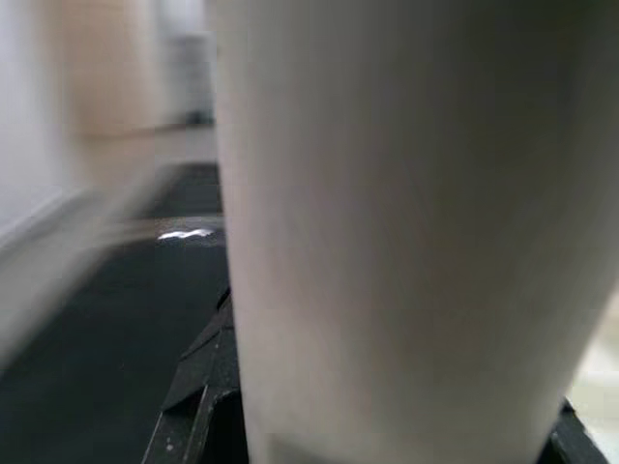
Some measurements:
Query: Give me the range from the camera to the spot at pixel [363, 99]. (in centimetres) Reply in plain English.
Result: Along the camera's viewing axis, the spot at pixel [363, 99] is 4.3 cm out.
Query: Give me the depth of the spot at pixel [357, 305]. (in centimetres) Reply in plain English.
Result: Along the camera's viewing axis, the spot at pixel [357, 305] is 5.2 cm out.
Query: distance from camera to the spot at pixel [581, 261] in centimetres? Reply in plain English.
Result: The spot at pixel [581, 261] is at a depth of 4.8 cm.
Query: Give me the depth of the spot at pixel [367, 193]. (in centimetres) Reply in plain English.
Result: The estimated depth of the spot at pixel [367, 193] from the camera is 4.6 cm.
Query: camera to the spot at pixel [588, 111] distance pls
(in centimetres) Reply in plain English.
Result: The spot at pixel [588, 111] appears at a camera distance of 4.3 cm.
Query: Say how far the spot at pixel [367, 193] is from the spot at pixel [519, 44]. (in centimetres) Reply in plain English.
Result: Between the spot at pixel [367, 193] and the spot at pixel [519, 44], the distance is 2.2 cm.
Query: what depth is the spot at pixel [519, 44] at
(in centimetres) Reply in plain English.
Result: The camera sees the spot at pixel [519, 44] at a depth of 4.0 cm.
Query: what is distance between the spot at pixel [581, 261] and the spot at pixel [355, 246]
(in centimetres) Reply in plain English.
Result: The segment joining the spot at pixel [581, 261] and the spot at pixel [355, 246] has a length of 2.8 cm.
